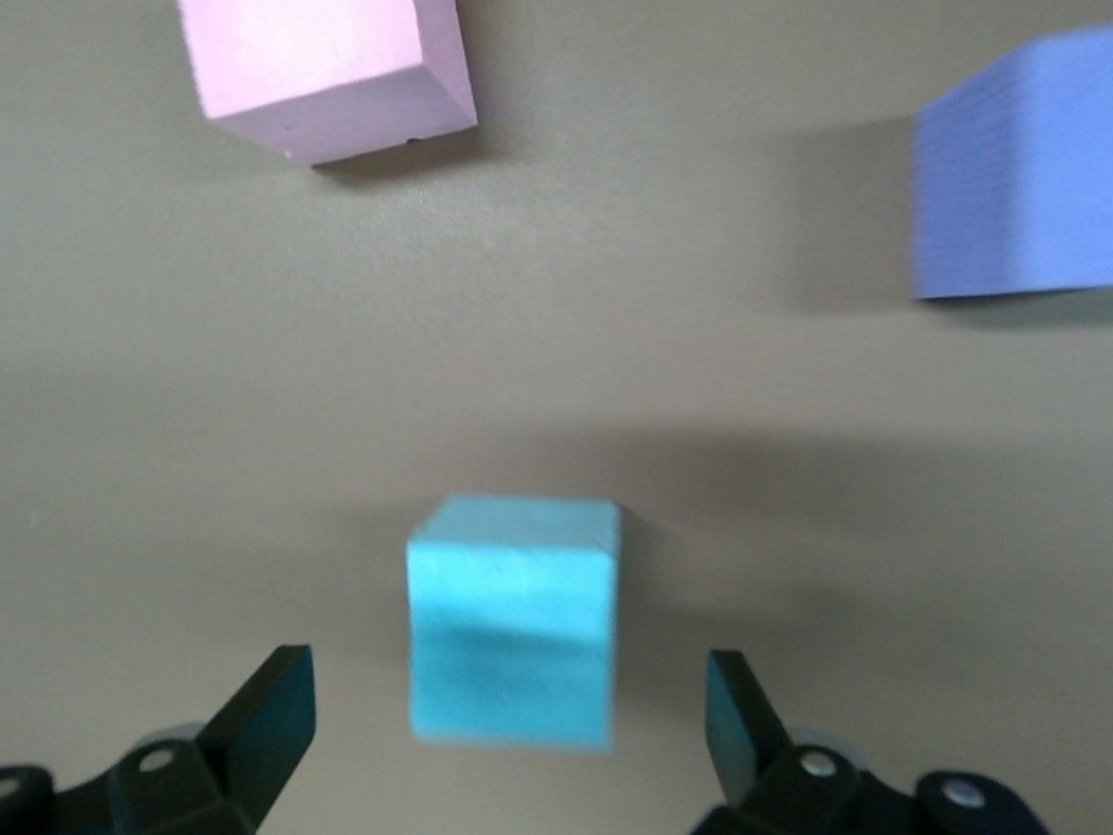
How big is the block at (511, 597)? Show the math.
Real span ≈ 8.1 cm
Edge pixels: (505, 745), (516, 498)
Apparent span = sqrt((516 - 505)^2 + (745 - 498)^2) = 247 px
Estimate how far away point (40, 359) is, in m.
0.27
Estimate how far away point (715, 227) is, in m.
0.23
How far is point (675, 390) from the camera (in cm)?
24.3
